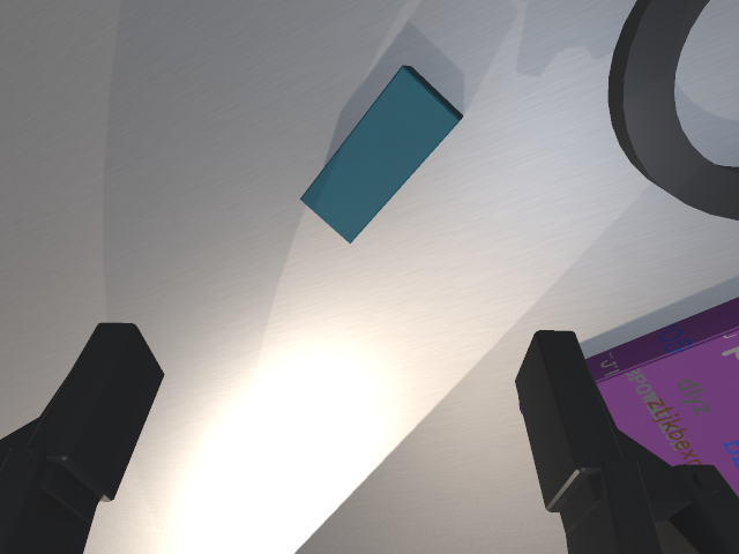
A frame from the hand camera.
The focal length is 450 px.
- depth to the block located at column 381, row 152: 19.1 cm
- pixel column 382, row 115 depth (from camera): 18.5 cm
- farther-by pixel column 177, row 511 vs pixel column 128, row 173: 11.9 cm
